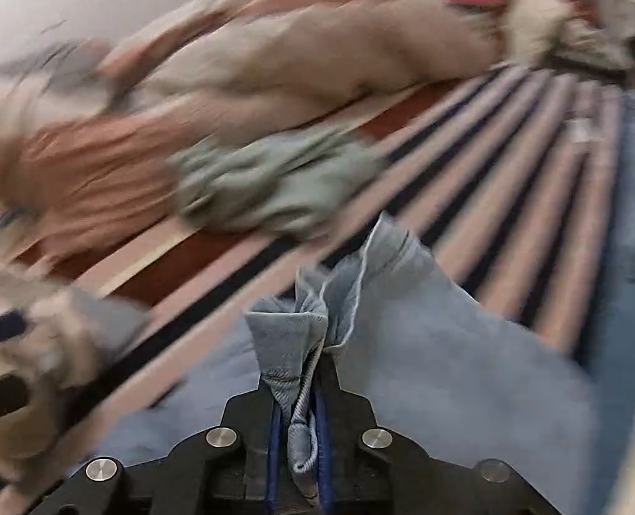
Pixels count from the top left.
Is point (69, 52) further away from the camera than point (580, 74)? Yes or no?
no
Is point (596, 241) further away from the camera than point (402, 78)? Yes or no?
no
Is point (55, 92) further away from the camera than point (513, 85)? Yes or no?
no
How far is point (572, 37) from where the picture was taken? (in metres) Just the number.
1.183
